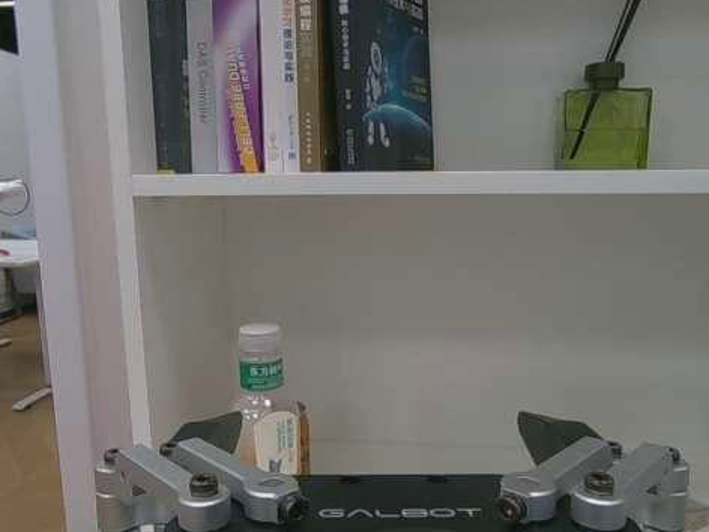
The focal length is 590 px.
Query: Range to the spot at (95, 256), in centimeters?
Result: 78.5 centimeters
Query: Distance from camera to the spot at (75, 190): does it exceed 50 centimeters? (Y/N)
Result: Y
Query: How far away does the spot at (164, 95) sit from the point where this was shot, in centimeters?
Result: 55.1 centimeters
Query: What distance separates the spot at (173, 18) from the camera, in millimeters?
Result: 547 millimeters
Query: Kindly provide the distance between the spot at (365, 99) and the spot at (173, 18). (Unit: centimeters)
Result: 19.3 centimeters
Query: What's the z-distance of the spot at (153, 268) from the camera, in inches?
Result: 21.6 inches
